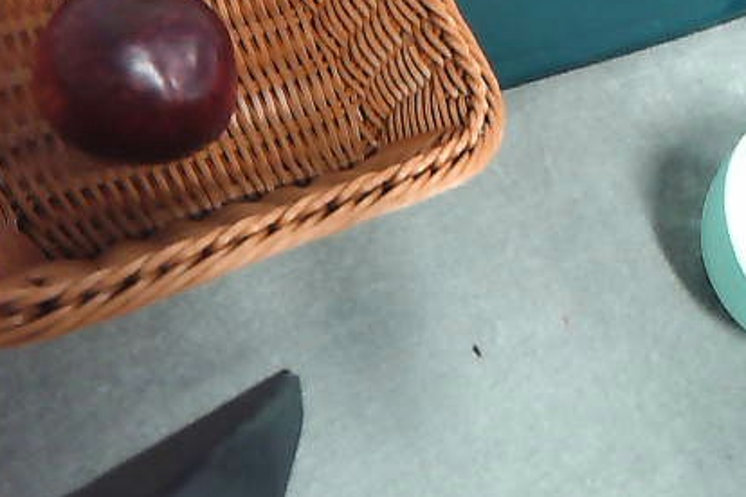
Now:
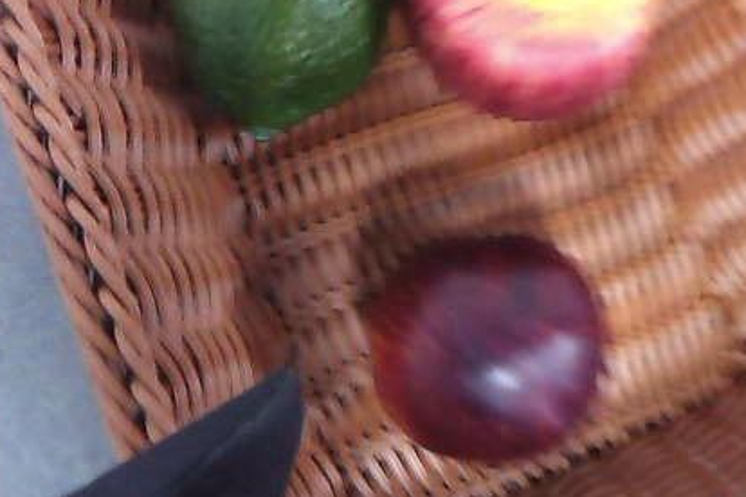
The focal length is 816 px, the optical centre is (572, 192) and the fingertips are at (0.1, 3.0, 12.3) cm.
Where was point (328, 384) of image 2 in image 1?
[6, 142]
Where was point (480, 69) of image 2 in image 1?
out of view
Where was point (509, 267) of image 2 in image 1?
out of view
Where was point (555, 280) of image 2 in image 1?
[190, 0]
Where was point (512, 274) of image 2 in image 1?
out of view
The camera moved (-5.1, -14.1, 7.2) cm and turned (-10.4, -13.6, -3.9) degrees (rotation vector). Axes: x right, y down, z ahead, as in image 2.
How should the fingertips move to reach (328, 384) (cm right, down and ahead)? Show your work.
Match in image 1: (6, 142)
Lens distortion: small
With the camera's turn undone = (6, 142) rotated by (10.4, 13.6, 3.9) degrees = (254, -24)
Disparity in y = -24 - 384 = -408 px
Pixels from centre = -24 - 192 = -216 px
Depth = (focal length · move down - pixels from centre · move ahead) / disparity = (816 · (-14.1) - (-216) · 7.2) / (-408) = (-11505.6 - (-1555.2)) / (-408) = -9950.4 / (-408) = 24.4 cm
Right of the camera = (x - centre x) · depth / focal length = (328 - 572) · 24.4 / 816 = -7.3 cm
Down from the camera = (y - centre y) · depth / focal length = (384 - 192) · 24.4 / 816 = 5.7 cm
From the fingertips = (right, down, depth) - fingertips = (-7.3, 5.7, 24.4) - (0.1, 3.0, 12.3) = (-7.4, 2.7, 12.1) cm
Between the fingers? no
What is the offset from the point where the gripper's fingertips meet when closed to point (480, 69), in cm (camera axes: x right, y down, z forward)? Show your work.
Match in image 1: out of view, so can't triangulate
Depth ≈ 20.8 cm
Right of the camera = (x - centre x) · depth / focal length = (480 - 572) · 20.8 / 816 = -2.3 cm
Down from the camera = (y - centre y) · depth / focal length = (69 - 192) · 20.8 / 816 = -3.1 cm
From the fingertips = (right, down, depth) - fingertips = (-2.3, -3.1, 20.8) - (0.1, 3.0, 12.3) = (-2.4, -6.1, 8.5) cm
Between the fingers? no
